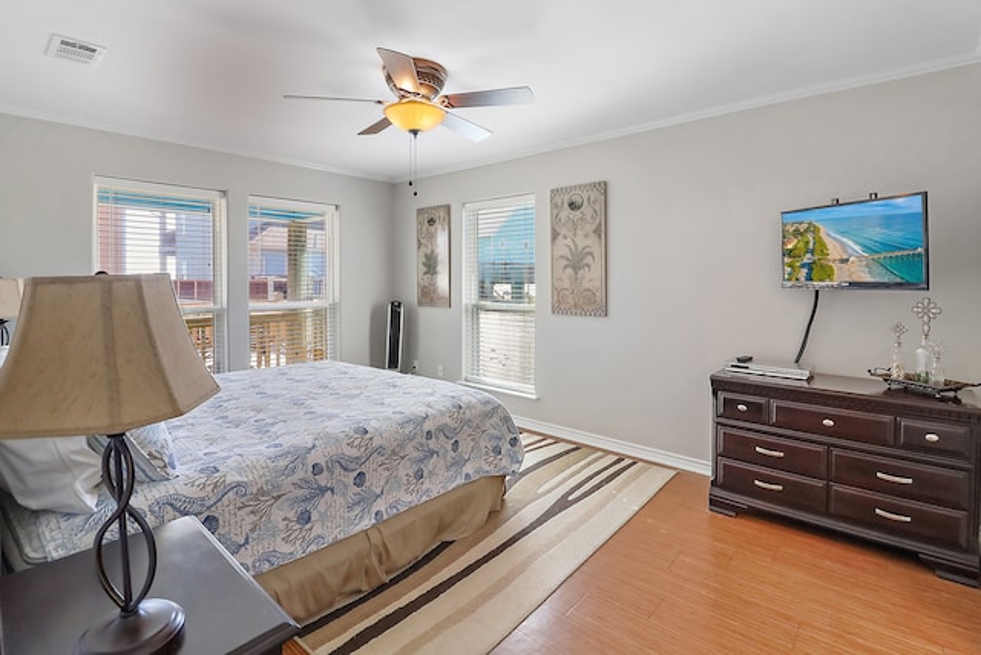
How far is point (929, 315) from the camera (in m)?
2.613
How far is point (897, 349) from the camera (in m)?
2.658
